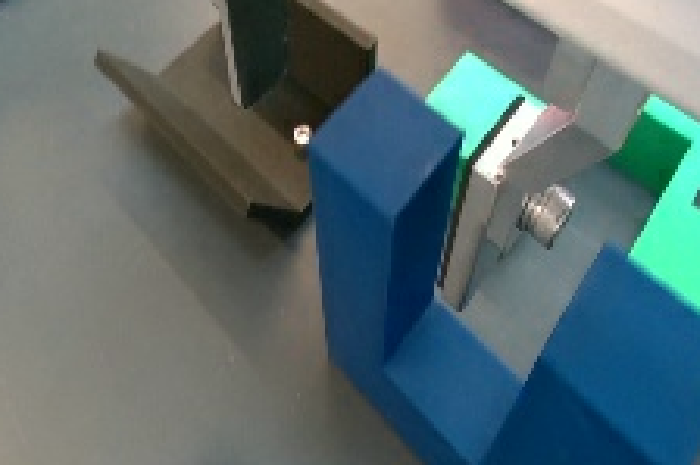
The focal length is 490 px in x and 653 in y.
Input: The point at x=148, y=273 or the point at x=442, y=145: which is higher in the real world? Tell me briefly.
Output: It's the point at x=442, y=145.
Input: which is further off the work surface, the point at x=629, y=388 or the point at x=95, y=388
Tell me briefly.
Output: The point at x=629, y=388 is higher.
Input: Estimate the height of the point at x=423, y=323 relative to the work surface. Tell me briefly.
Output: It's 3.5 centimetres up.
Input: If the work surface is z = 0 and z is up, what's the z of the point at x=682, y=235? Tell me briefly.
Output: Its height is 3.0 centimetres.
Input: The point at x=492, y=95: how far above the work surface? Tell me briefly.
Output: It's 3.0 centimetres up.
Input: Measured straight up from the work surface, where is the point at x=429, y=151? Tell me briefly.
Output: Its height is 10.0 centimetres.
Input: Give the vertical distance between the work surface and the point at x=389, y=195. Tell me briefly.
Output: Its height is 10.0 centimetres.
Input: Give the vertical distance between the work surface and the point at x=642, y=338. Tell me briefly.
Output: It's 10.0 centimetres up.
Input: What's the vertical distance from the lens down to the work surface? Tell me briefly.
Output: It's 19.5 centimetres up.
